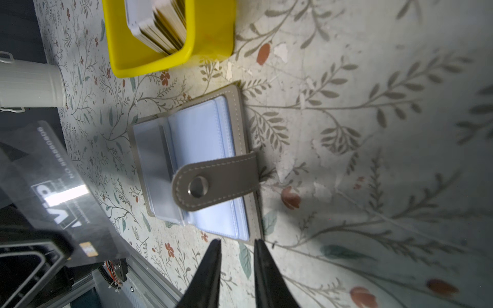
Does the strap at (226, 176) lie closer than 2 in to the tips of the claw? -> yes
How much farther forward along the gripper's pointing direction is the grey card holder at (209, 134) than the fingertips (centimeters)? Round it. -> 5 cm
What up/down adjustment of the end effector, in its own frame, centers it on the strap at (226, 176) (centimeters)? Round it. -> 4 cm up
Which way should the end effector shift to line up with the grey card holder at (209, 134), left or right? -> left
